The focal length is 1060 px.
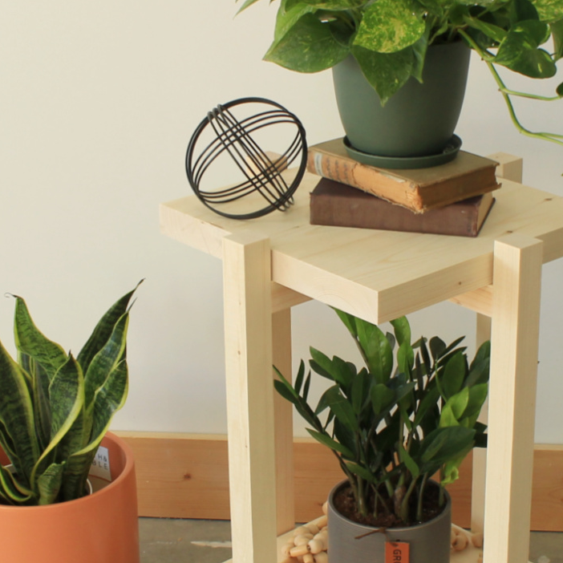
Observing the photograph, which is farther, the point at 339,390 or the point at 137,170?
the point at 137,170

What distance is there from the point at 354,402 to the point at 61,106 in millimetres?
736

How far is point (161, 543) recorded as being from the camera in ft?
6.07

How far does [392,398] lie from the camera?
4.32 ft

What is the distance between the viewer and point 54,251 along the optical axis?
181cm

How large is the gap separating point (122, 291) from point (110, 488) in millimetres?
441

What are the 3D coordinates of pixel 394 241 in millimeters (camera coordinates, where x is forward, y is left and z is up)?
(1191, -126, 44)

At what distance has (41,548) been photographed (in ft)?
4.74

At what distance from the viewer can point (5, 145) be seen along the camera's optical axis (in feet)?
5.79

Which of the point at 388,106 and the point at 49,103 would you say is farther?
the point at 49,103

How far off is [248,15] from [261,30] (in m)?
0.03

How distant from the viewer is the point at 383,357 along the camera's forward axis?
1.37 metres

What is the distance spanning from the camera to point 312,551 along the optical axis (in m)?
1.53

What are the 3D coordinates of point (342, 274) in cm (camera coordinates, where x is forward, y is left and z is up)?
(111, -6, 1)

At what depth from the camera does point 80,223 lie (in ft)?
5.88

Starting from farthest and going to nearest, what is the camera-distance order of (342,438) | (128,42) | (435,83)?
(128,42)
(342,438)
(435,83)

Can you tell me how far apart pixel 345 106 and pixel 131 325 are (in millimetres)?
763

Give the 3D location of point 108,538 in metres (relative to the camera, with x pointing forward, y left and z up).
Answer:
(1.49, 0.24, -0.36)

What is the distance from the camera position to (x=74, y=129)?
1.74 meters

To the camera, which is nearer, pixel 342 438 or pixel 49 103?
pixel 342 438

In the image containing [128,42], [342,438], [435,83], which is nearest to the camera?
[435,83]

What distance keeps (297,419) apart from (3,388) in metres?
0.62

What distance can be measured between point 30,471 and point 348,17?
78cm
